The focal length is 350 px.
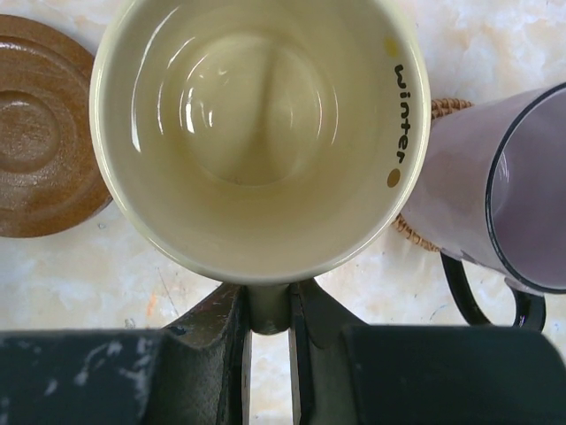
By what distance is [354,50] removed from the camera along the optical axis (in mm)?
108

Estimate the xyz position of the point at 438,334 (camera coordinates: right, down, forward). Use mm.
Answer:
(15, 12, 34)

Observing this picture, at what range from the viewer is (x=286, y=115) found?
138 mm

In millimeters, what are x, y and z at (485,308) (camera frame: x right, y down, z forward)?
(150, 69, 254)

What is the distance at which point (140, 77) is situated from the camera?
0.10 meters

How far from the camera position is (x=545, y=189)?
197mm

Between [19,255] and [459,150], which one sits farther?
[19,255]

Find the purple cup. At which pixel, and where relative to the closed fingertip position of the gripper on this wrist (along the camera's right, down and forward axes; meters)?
[503,195], offset (0.146, -0.033, 0.072)

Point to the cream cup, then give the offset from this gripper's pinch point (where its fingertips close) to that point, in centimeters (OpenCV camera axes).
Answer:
(261, 132), offset (-0.5, -5.3, -0.9)

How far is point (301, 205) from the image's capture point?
0.412 feet

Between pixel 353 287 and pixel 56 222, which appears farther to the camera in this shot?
pixel 353 287

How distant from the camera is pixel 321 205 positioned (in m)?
0.12

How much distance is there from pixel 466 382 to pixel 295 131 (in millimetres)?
119

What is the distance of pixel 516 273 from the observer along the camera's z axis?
0.466 feet

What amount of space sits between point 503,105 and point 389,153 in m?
0.08

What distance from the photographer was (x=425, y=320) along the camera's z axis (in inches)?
9.67

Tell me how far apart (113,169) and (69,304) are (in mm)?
150

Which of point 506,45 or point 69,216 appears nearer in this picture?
point 69,216

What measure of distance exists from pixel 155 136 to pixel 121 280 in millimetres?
119
